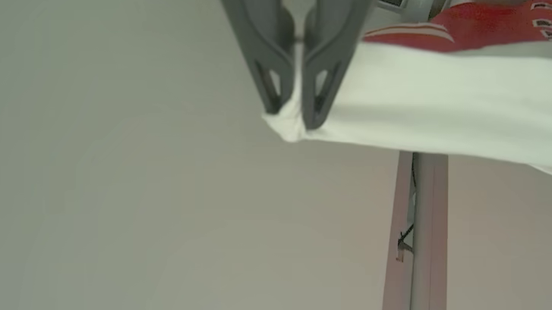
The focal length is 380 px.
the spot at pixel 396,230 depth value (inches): 16
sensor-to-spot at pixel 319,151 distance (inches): 18
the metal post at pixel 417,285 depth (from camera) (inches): 15
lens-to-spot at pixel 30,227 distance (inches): 15
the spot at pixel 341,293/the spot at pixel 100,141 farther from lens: spot at pixel 100,141
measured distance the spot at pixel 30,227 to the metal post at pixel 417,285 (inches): 16
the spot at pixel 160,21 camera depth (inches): 22
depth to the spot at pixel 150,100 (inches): 19
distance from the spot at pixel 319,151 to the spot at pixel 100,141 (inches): 10
